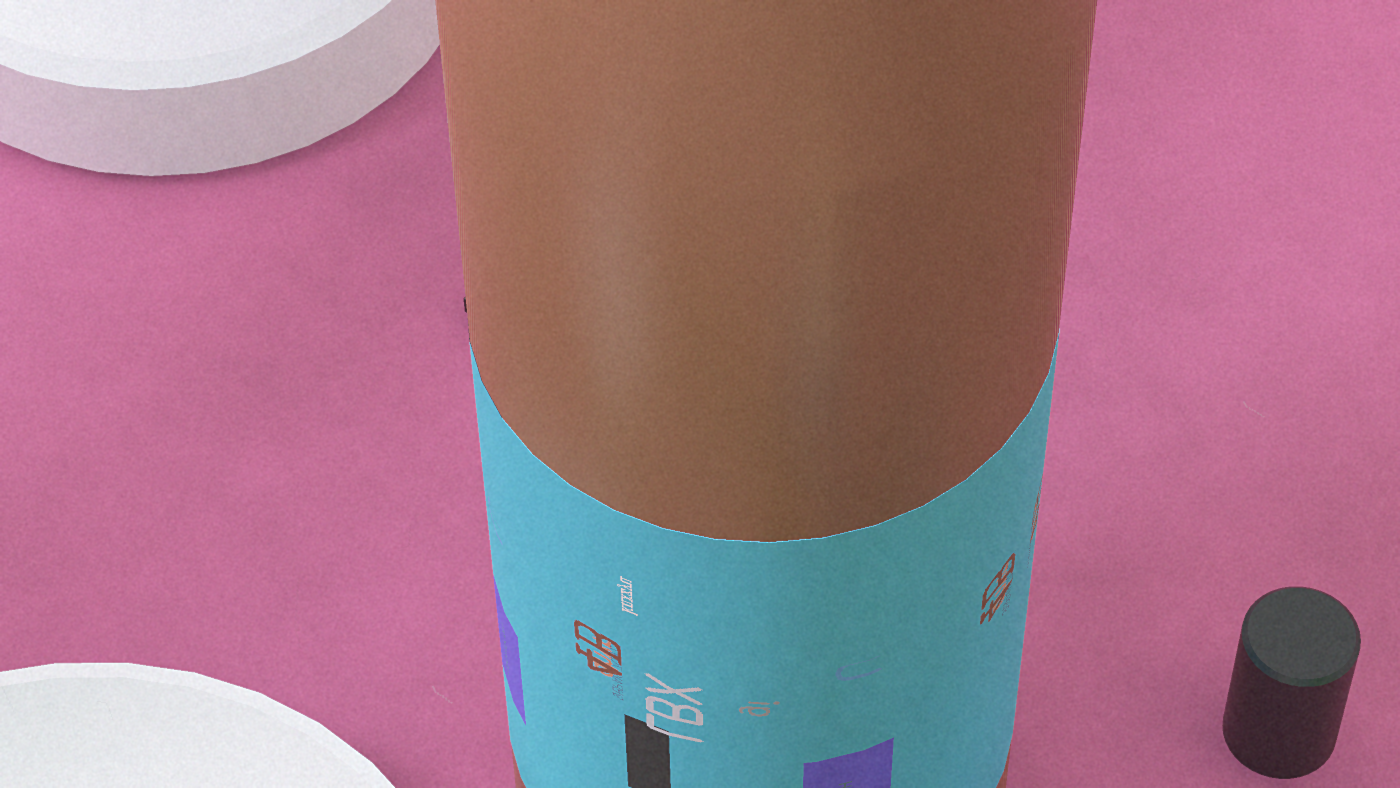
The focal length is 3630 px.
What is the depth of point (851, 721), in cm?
55.6
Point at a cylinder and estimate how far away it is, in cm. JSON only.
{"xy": [1290, 682], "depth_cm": 64.0}
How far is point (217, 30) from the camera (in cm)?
73.1
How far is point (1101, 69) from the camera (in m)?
0.768
